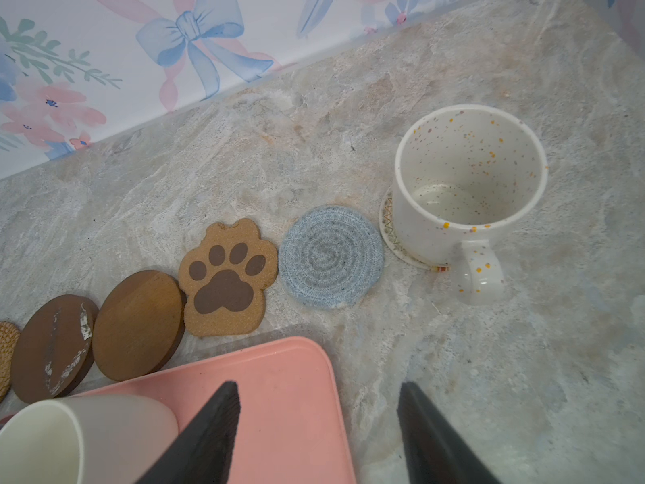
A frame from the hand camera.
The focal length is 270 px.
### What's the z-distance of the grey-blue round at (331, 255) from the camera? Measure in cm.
27.6 cm

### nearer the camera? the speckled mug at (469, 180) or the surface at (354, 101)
the speckled mug at (469, 180)

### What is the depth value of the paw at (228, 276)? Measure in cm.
29.1 cm

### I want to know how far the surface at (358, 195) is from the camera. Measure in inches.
11.8 in

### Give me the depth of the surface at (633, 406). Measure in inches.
7.8 in

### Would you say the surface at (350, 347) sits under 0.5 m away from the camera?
yes

